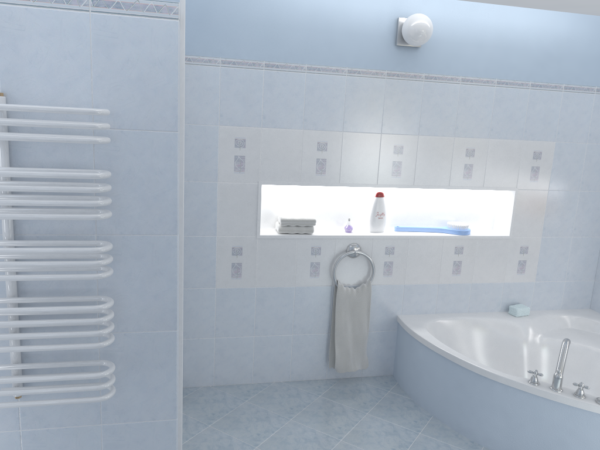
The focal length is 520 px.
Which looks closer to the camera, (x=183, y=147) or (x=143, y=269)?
(x=143, y=269)

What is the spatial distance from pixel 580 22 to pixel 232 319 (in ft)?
9.79

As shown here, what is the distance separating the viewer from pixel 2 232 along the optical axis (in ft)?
5.14

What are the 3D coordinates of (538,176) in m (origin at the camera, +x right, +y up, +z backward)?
(1.64, 0.34, -3.57)

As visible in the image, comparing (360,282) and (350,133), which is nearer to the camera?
(350,133)

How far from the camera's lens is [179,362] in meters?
2.01

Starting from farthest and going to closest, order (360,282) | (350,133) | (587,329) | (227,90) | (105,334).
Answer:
(587,329)
(360,282)
(350,133)
(227,90)
(105,334)

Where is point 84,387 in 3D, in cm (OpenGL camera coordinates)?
(-66, -50, -160)

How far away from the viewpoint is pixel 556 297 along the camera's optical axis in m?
3.82

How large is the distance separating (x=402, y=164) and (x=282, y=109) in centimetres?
86

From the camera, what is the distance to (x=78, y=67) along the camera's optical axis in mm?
1537

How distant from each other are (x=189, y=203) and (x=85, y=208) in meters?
1.53

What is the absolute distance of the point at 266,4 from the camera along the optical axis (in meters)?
2.97

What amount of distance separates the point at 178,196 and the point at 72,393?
2.47 ft

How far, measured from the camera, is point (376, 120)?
3.25m

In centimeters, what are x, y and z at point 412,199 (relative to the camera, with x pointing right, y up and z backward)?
(79, 18, -362)

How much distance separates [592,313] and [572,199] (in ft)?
2.82

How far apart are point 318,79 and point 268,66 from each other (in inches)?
12.3

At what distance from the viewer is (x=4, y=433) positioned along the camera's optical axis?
1712 millimetres

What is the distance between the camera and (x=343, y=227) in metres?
3.55

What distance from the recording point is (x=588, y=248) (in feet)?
12.4

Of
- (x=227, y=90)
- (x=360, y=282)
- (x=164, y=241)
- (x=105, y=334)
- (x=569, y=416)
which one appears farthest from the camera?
(x=360, y=282)

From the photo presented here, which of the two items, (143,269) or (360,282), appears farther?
(360,282)
